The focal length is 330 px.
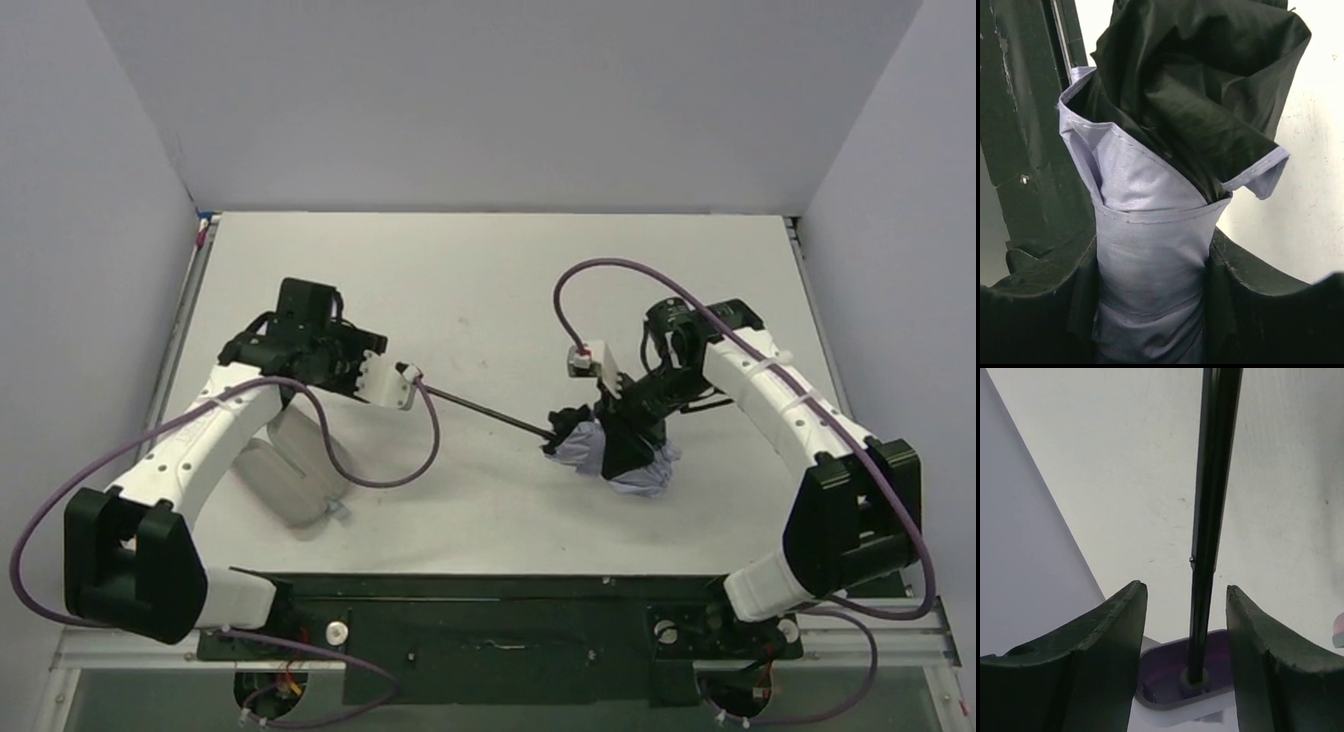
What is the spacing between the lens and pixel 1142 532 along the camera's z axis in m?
0.425

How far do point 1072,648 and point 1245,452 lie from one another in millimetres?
222

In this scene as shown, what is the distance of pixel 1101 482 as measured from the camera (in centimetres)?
42.3

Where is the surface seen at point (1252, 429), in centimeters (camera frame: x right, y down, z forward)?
(6.8, -9.0, 24.1)

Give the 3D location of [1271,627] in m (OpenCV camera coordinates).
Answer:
(0.031, 0.022, 0.090)

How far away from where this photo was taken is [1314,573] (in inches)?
10.77

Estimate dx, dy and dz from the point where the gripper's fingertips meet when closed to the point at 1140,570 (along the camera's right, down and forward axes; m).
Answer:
(-0.041, 0.011, 0.338)

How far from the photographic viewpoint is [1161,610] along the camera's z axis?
1.690 ft

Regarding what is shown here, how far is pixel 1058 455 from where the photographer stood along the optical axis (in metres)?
0.459

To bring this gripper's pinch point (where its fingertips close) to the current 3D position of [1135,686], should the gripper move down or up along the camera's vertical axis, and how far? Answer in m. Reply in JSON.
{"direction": "down", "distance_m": 0.034}

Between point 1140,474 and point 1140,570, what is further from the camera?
point 1140,570

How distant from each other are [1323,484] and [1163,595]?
0.305 meters

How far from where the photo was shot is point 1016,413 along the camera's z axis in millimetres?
470

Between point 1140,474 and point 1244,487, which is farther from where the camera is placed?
point 1140,474

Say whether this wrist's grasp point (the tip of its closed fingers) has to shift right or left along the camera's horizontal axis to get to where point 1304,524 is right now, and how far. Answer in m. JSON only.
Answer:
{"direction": "right", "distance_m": 0.104}

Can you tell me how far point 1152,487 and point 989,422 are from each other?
27.9cm

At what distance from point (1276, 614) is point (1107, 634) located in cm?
28.8

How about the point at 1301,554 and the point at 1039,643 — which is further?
the point at 1301,554

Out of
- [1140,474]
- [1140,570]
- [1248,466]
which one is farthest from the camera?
[1140,570]

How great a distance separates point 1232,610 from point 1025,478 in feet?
1.587

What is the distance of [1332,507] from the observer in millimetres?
229

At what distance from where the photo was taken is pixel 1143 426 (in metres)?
0.316

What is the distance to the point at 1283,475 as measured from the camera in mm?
243

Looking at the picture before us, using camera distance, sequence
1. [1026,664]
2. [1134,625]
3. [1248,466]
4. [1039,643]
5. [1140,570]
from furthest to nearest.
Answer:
[1140,570], [1248,466], [1134,625], [1039,643], [1026,664]

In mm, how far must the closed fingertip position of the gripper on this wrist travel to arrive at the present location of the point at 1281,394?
154

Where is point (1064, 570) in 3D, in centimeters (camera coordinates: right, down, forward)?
(-16.6, 3.5, 58.6)

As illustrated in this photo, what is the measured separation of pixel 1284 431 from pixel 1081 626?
0.651 feet
